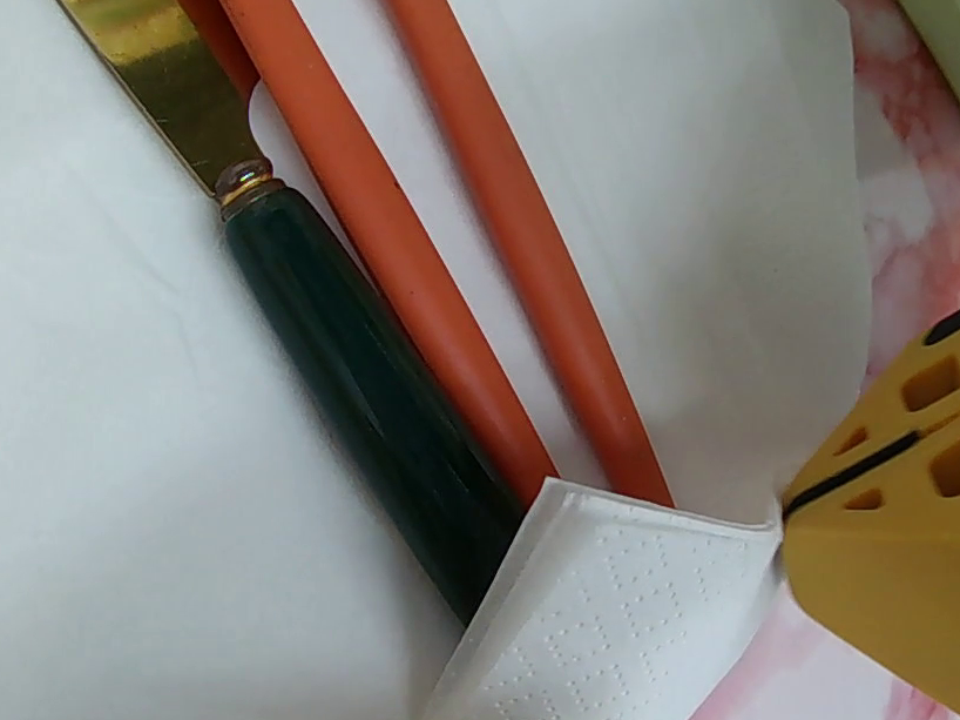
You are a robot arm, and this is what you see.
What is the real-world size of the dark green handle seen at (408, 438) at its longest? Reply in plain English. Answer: It measures roughly 4.8 centimeters.
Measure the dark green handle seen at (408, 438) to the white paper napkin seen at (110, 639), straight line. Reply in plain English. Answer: Looks like 3.8 centimeters.
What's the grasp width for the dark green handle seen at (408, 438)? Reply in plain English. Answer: Close to 1.2 centimeters.
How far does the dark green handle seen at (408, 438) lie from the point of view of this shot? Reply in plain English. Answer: Looks like 8.3 centimeters.
